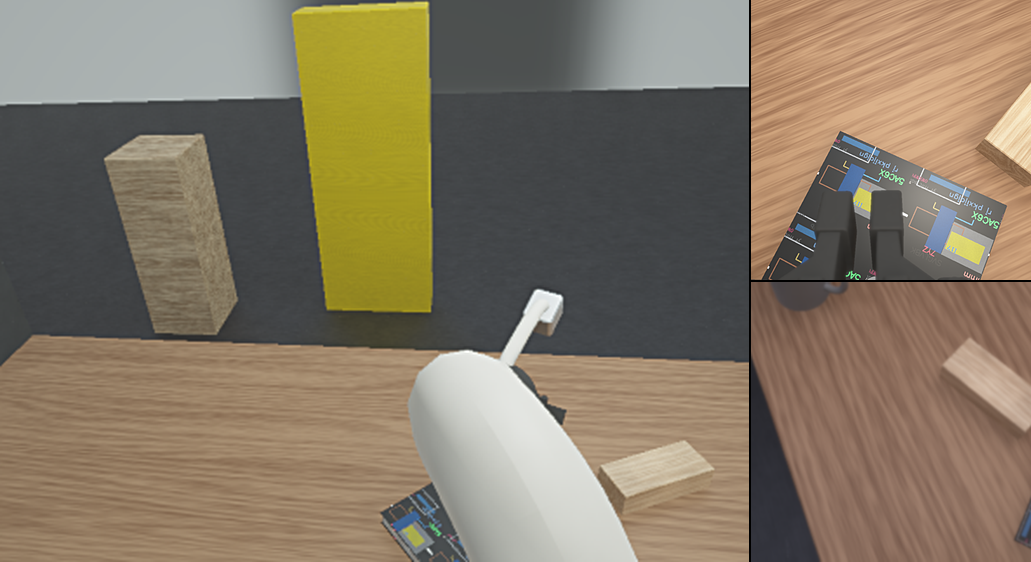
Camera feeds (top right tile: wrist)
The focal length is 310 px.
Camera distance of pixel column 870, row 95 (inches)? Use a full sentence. Seen from the camera, pixel column 870, row 95 lies at a depth of 11.8 inches.
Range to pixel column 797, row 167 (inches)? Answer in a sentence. The camera's distance to pixel column 797, row 167 comes out to 11.1 inches.
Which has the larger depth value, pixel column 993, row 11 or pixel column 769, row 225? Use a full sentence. Between pixel column 769, row 225 and pixel column 993, row 11, the one that lies farther from the camera is pixel column 993, row 11.
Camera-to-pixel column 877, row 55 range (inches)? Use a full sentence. The range from the camera to pixel column 877, row 55 is 12.3 inches.
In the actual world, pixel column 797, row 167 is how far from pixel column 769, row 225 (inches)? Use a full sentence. From pixel column 797, row 167 to pixel column 769, row 225 it is 2.2 inches.
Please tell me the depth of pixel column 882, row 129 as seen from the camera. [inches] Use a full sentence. Judging by eye, pixel column 882, row 129 is 11.4 inches from the camera.
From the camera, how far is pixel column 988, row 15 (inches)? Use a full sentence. The estimated depth of pixel column 988, row 15 from the camera is 12.6 inches.
